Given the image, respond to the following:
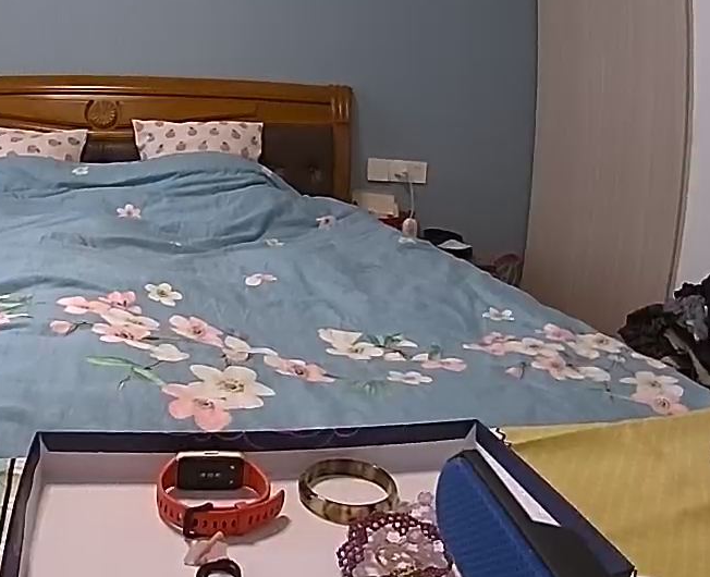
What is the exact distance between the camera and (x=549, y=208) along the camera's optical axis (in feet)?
9.091

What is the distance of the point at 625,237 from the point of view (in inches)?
91.07

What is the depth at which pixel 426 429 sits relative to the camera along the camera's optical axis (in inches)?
18.07

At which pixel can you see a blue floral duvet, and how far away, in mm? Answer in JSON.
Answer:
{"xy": [51, 311], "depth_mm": 781}

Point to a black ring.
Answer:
(220,575)

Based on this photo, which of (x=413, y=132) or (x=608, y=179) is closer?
(x=608, y=179)

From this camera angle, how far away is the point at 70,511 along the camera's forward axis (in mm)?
343

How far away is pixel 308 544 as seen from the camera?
35.5 centimetres

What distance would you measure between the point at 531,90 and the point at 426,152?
59.5 cm

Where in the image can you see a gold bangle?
[347,491]

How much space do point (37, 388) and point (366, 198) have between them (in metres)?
2.128

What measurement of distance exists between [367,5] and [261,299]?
172.4cm

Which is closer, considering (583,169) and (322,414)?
(322,414)

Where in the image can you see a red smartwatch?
(220, 491)

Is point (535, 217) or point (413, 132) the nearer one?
point (413, 132)

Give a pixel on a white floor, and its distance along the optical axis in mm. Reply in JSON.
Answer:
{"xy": [95, 529], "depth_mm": 332}

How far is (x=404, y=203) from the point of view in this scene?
271.3 cm

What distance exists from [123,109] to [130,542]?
2.114 meters

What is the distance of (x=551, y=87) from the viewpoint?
2688 mm

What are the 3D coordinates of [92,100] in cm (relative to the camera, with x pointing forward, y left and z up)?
(214.6, 89.4, 66.3)

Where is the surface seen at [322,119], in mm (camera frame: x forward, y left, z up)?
(2430, 104, 620)

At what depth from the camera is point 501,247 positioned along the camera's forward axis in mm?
2927
